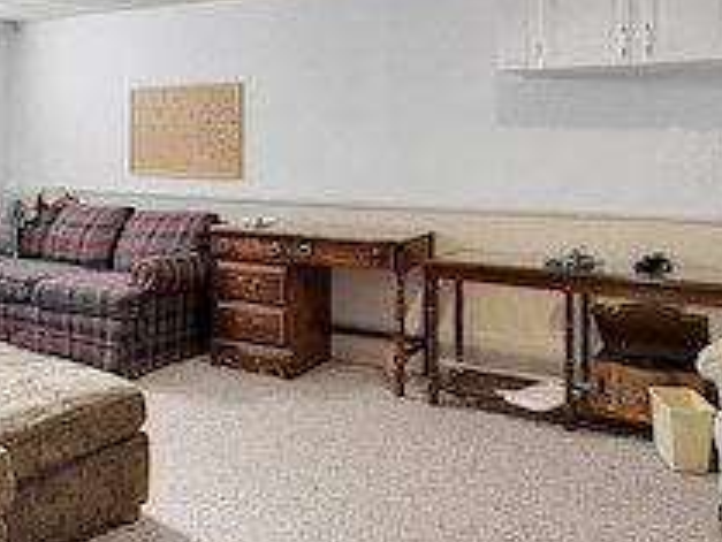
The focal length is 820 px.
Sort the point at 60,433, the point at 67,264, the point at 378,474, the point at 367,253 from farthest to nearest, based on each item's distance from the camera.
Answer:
the point at 67,264
the point at 367,253
the point at 378,474
the point at 60,433

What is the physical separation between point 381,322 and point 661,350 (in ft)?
4.91

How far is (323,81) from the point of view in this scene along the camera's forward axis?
482 centimetres

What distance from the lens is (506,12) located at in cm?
392

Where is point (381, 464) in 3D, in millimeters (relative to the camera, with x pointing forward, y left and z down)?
(3326, -58, 758)

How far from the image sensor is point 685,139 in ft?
13.0

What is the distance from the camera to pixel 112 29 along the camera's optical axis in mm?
5526

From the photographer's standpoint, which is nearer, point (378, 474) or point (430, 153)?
point (378, 474)

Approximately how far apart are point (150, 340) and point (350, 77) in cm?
190

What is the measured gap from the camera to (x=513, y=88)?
431 centimetres

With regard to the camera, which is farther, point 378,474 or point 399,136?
point 399,136

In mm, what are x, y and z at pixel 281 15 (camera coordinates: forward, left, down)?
(4891, 514, -1576)

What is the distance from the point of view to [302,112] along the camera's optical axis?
4.90m

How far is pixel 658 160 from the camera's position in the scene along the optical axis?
404 centimetres

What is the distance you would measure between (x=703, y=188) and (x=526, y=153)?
2.79 feet

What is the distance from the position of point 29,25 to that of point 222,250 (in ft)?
9.25

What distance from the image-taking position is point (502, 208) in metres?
4.41

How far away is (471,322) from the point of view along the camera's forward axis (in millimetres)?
4501

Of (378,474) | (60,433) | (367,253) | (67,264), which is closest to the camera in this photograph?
(60,433)

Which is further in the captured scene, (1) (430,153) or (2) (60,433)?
(1) (430,153)

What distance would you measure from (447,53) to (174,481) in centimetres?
267

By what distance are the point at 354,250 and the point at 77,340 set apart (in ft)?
5.50

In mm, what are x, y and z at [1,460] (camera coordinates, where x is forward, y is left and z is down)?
(2027, 919, 474)
